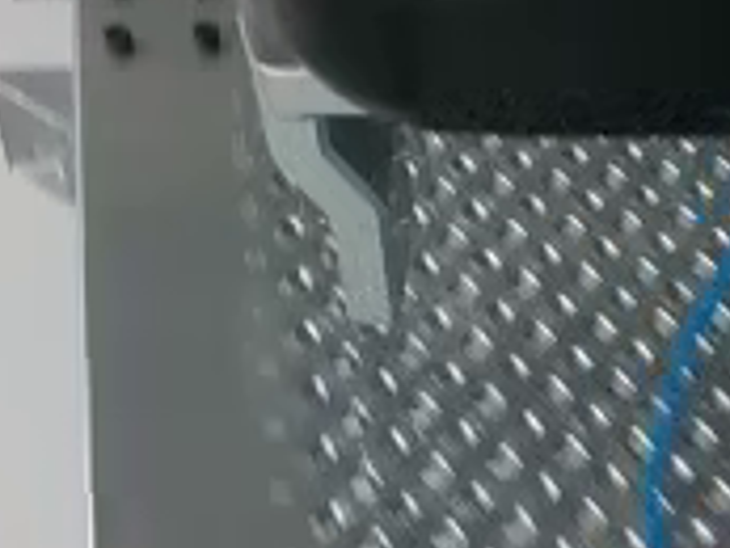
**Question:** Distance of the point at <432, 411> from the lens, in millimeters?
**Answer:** Estimated at 380 millimeters.

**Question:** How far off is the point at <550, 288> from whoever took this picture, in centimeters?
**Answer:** Roughly 40.4 centimeters.

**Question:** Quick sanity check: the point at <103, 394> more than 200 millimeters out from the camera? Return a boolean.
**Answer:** True

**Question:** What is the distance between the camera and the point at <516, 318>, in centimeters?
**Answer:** The depth is 39.8 centimeters.

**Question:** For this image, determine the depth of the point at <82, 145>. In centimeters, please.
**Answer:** It's 42.9 centimeters away.

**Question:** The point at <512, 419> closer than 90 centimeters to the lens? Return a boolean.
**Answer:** True

